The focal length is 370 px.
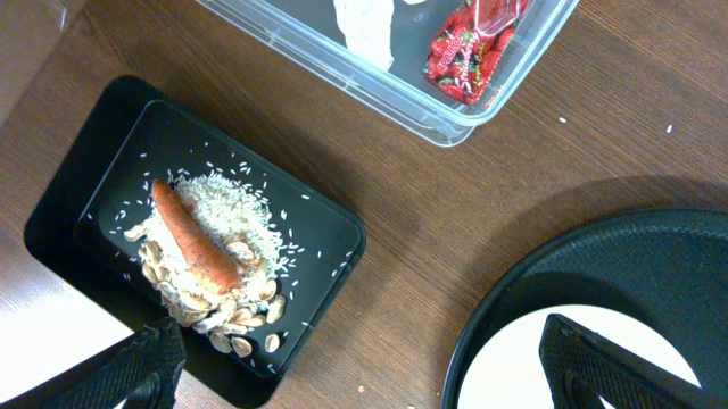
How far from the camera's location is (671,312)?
30.3cm

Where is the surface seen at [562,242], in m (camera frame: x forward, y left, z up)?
(0.309, -0.167, -0.031)

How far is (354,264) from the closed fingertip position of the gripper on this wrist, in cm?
23.9

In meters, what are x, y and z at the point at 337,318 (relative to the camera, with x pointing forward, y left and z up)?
(0.338, 0.025, -0.103)

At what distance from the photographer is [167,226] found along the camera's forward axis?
33.7cm

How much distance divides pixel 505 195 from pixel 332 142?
16.3cm

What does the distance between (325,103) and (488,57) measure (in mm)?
149

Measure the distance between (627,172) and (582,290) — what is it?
10.9cm

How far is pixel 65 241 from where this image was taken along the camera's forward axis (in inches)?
14.30

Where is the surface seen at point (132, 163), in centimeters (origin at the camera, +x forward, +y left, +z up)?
(36.5, 23.1, 4.3)

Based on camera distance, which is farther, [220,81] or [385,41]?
[220,81]

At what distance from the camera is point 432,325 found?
1.075 ft

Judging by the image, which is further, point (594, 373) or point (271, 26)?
point (271, 26)

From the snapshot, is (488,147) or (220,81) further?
(220,81)

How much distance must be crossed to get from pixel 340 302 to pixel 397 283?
2.17 inches

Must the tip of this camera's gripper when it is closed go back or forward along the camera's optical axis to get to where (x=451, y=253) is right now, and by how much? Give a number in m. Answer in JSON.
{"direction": "forward", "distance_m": 0.234}

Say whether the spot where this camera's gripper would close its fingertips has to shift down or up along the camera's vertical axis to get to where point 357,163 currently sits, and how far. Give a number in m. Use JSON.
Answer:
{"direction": "up", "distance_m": 0.073}

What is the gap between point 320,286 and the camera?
337mm

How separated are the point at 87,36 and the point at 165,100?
0.128 meters

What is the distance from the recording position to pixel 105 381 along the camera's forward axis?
0.067 meters

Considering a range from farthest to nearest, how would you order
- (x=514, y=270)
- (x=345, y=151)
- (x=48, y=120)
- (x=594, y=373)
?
(x=48, y=120) > (x=345, y=151) > (x=514, y=270) > (x=594, y=373)

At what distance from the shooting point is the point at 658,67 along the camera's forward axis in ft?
1.039

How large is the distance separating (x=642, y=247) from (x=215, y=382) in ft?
1.233

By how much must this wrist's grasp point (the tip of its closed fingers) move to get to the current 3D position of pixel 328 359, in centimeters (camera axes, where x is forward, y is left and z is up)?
(24.2, 3.2, -10.7)

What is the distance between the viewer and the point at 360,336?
334mm

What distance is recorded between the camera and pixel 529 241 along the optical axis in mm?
322

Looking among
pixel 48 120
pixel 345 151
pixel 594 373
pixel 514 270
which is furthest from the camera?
pixel 48 120
